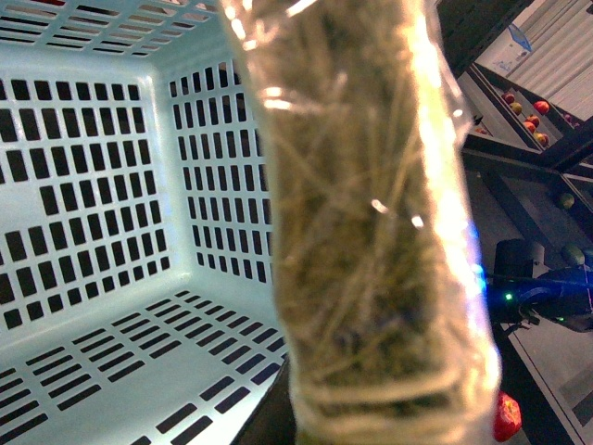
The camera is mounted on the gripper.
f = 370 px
closest to lens, the surface at (170, 156) or the slotted basket at (93, 185) = The slotted basket at (93, 185).
the red fruit at (507, 417) camera range = 622 mm.
the surface at (149, 364) depth (from camera) = 251 mm.
the surface at (118, 131) depth (from camera) = 291 mm.
the surface at (270, 348) z distance from camera = 256 mm.
the surface at (157, 23) camera depth = 281 mm.
